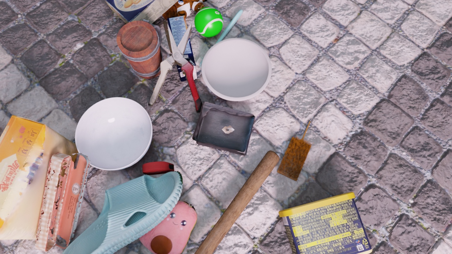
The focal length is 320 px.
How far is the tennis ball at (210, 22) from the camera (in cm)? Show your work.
Opposite edges: (208, 7), (208, 37)
Physical size across the line of sight ≈ 6.9 cm
Size in the image = 37 - 7 = 30 px
Distance = focal length * physical size / size in the image = 320 * 6.9 / 30 = 73.6 cm
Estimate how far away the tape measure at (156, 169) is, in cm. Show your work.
Opposite edges: (142, 169), (173, 166)
Physical size across the line of sight ≈ 6.2 cm
Size in the image = sqrt((173 - 142)^2 + (169 - 166)^2) = 31 px
Distance = focal length * physical size / size in the image = 320 * 6.2 / 31 = 64.0 cm
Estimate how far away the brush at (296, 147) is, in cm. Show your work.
Opposite edges: (310, 121), (286, 176)
Physical size across the line of sight ≈ 12.4 cm
Size in the image = sqrt((310 - 286)^2 + (176 - 121)^2) = 60 px
Distance = focal length * physical size / size in the image = 320 * 12.4 / 60 = 66.1 cm
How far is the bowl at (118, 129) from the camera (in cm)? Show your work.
Opposite edges: (75, 133), (152, 133)
Physical size across the line of sight ≈ 15.4 cm
Size in the image = 152 - 75 = 77 px
Distance = focal length * physical size / size in the image = 320 * 15.4 / 77 = 64.0 cm
